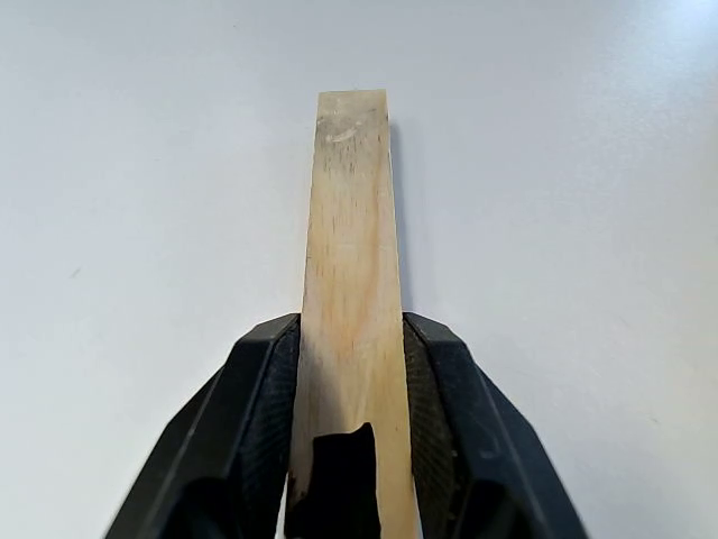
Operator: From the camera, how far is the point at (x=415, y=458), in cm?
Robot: Roughly 8 cm
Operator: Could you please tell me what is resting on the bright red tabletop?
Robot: The tabletop is actually white or pale grey rather than red, and a light wooden piece is on it.
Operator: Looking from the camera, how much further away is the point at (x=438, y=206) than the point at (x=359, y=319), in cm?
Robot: Roughly 4 cm
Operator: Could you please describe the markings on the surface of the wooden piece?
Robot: It has natural wood grain with small dark streaks, plus a greyish smudge near its far end.
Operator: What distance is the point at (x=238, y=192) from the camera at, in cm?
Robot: Roughly 14 cm
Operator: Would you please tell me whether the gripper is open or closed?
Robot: Closed around the wooden piece
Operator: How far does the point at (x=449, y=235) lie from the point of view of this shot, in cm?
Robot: Roughly 13 cm
